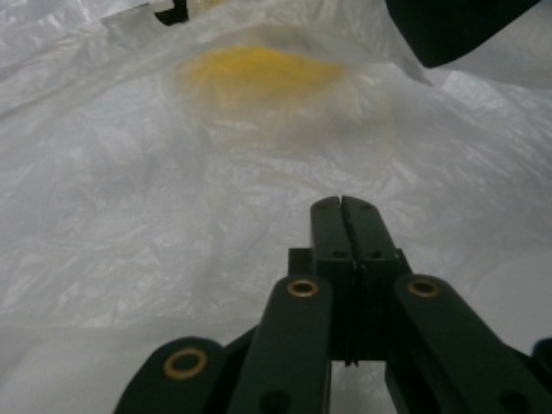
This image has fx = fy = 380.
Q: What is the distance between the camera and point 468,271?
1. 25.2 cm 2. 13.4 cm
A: 2. 13.4 cm
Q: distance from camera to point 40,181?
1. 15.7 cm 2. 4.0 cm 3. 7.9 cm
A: 1. 15.7 cm
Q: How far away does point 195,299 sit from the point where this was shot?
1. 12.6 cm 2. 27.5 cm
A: 1. 12.6 cm
